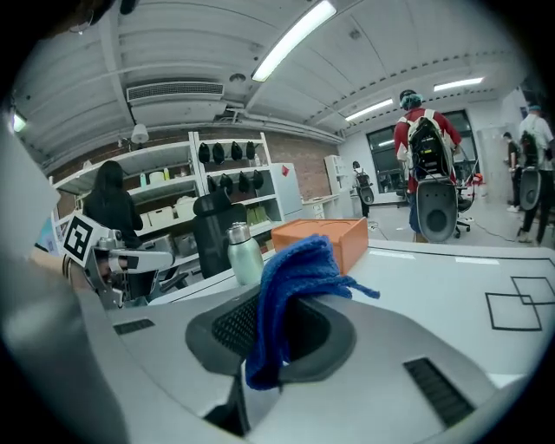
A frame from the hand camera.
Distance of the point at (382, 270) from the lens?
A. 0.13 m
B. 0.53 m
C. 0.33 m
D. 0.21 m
D
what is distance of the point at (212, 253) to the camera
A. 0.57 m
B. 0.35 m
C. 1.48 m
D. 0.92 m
D
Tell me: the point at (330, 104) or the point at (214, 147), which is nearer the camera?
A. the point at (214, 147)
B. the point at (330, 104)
A
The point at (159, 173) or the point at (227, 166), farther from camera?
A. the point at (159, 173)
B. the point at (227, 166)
B
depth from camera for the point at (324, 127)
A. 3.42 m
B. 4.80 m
A
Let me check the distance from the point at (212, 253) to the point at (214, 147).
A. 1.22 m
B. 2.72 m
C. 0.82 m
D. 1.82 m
A
